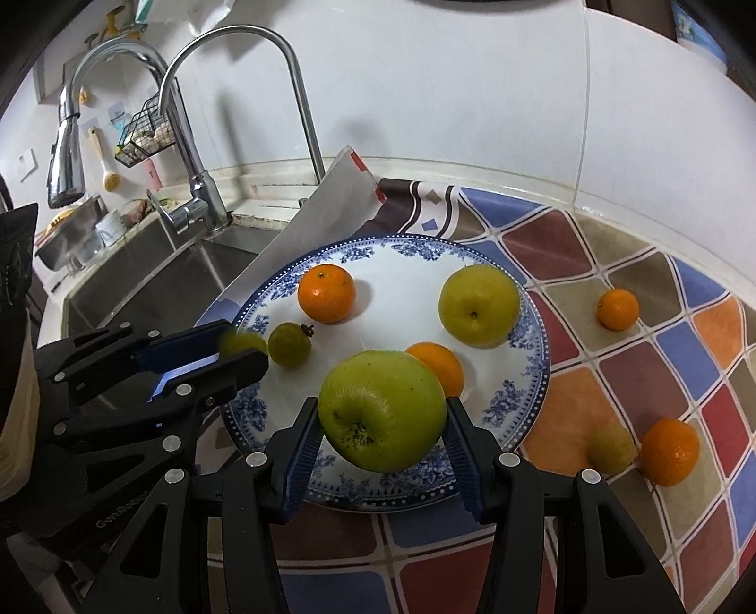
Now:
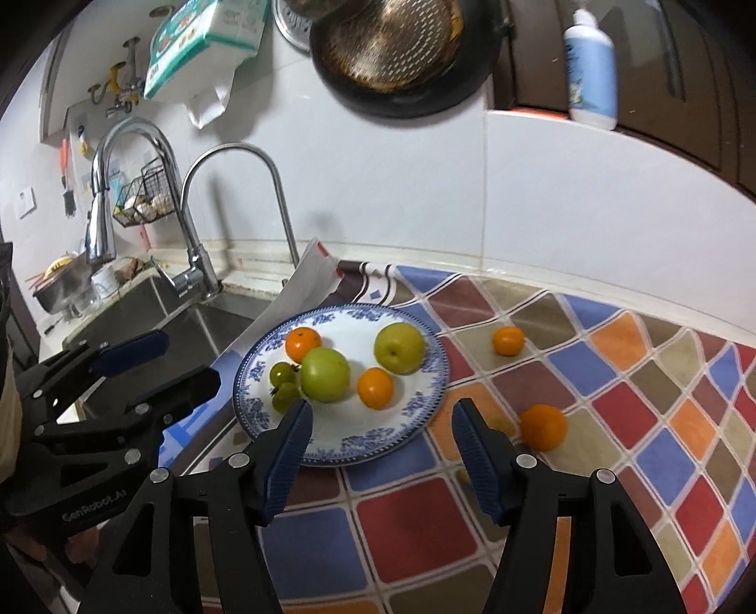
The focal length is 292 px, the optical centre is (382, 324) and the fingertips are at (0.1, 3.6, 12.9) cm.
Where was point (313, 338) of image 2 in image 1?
[341, 282]
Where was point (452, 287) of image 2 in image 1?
[539, 223]
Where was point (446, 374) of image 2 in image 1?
[546, 353]
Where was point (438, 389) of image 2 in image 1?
[538, 379]
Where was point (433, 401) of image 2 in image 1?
[531, 400]
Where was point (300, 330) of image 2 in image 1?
[322, 269]
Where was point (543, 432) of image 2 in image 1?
[669, 460]
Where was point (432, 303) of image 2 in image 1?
[508, 242]
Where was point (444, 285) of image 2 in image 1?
[528, 220]
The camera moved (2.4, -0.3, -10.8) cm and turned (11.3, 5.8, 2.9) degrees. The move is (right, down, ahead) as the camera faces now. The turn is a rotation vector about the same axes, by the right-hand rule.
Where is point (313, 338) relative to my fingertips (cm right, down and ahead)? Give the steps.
Match in image 1: (341, 282)
Lens distortion: small
Corrected for the turn = (341, 282) rotated by (-11.3, -5.8, -2.9) degrees = (310, 343)
Disparity in y = 343 - 338 = 5 px, too small to triangulate
Estimated depth ≈ 29.7 cm
Right of the camera = (x - centre x) · depth / focal length = (313 - 382) · 29.7 / 292 = -7.0 cm
Down from the camera = (y - centre y) · depth / focal length = (338 - 324) · 29.7 / 292 = 1.4 cm
From the fingertips = (right, down, depth) - fingertips = (-7.0, 1.4, 29.7) - (0.1, 3.6, 12.9) = (-7.1, -2.2, 16.8) cm
Between the fingers? no
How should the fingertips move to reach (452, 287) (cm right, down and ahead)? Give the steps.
Match in image 1: (539, 223)
Lens distortion: too large to triangulate
Estimated depth ≈ 35.5 cm
Right of the camera ≈ 8.8 cm
Down from the camera ≈ -4.7 cm
From the fingertips = (right, down, depth) - fingertips = (8.8, -4.7, 35.5) - (0.1, 3.6, 12.9) = (8.7, -8.3, 22.6) cm
Between the fingers? no
